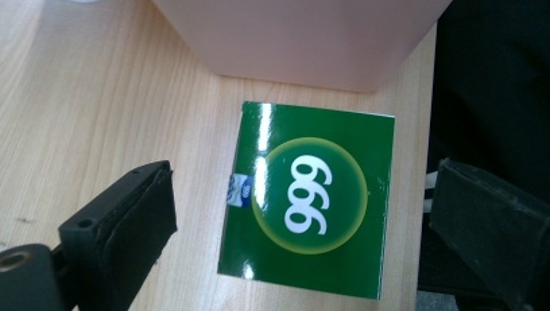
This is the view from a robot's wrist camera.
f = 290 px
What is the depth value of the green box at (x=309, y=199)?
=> 0.138 metres.
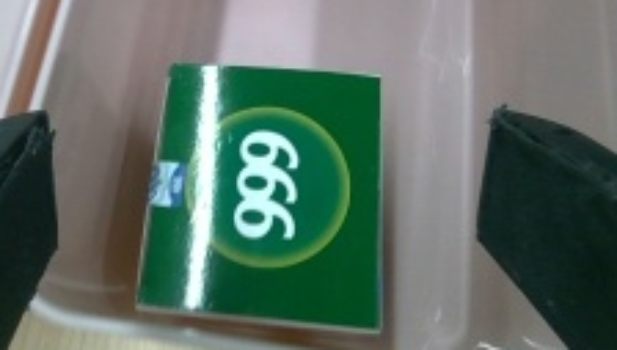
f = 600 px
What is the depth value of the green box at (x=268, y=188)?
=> 0.193 metres.
